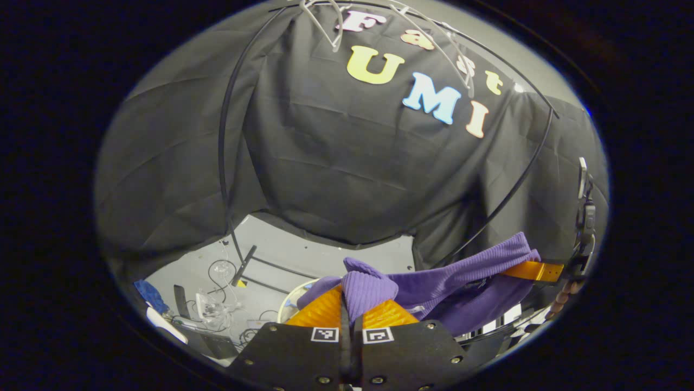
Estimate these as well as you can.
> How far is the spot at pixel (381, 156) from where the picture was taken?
0.949 m
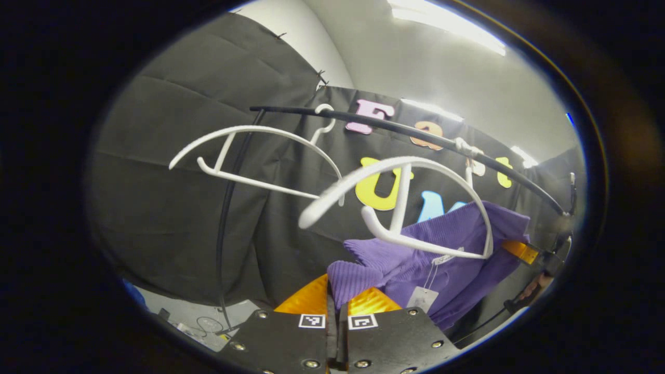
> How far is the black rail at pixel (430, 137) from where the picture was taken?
0.214 m
